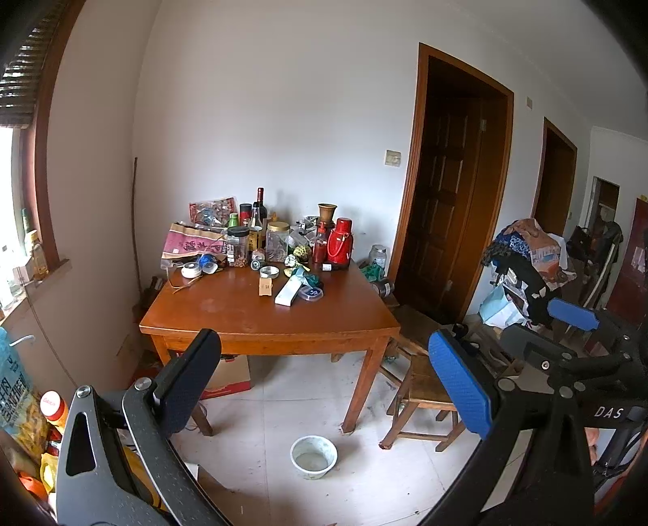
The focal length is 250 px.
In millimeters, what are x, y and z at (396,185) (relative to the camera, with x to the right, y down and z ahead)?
(403, -423, 1318)

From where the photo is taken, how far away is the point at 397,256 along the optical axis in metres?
1.503

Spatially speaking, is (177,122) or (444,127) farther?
(444,127)

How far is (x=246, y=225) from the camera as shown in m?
1.071

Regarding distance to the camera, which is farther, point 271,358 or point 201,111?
point 271,358

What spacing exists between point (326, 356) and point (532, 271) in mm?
1524

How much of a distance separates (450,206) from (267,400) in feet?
6.538

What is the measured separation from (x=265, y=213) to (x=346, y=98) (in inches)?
28.42

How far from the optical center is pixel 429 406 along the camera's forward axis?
29.45 inches

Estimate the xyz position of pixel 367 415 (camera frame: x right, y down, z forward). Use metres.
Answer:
(0.224, 0.818, 1.119)

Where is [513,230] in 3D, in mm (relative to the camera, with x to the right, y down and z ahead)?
(1433, -229, 1479)

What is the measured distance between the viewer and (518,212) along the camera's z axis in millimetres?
1552

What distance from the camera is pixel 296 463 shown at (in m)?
0.764

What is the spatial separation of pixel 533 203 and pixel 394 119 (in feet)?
4.935

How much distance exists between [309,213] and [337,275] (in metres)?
0.460

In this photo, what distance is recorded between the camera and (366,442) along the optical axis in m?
0.964

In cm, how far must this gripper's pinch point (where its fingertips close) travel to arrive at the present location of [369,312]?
65.8

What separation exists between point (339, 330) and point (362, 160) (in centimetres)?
92.9

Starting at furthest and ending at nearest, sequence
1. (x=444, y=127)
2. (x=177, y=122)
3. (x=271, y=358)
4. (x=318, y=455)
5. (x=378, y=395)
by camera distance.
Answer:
1. (x=444, y=127)
2. (x=271, y=358)
3. (x=378, y=395)
4. (x=177, y=122)
5. (x=318, y=455)

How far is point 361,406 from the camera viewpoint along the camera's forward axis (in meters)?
0.902

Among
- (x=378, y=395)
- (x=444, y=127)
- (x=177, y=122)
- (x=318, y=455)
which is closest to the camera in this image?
(x=318, y=455)

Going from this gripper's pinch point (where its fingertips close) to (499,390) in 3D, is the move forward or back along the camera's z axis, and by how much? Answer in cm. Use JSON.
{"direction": "back", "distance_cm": 6.6}

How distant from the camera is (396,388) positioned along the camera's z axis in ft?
4.277

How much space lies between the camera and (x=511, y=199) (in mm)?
1489

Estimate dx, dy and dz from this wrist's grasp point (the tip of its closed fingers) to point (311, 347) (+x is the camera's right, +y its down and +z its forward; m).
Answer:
(-0.038, 0.214, 0.554)

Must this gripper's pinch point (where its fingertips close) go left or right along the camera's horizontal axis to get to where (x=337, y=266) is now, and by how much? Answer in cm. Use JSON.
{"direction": "right", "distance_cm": 5.4}

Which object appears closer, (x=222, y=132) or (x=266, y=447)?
(x=266, y=447)
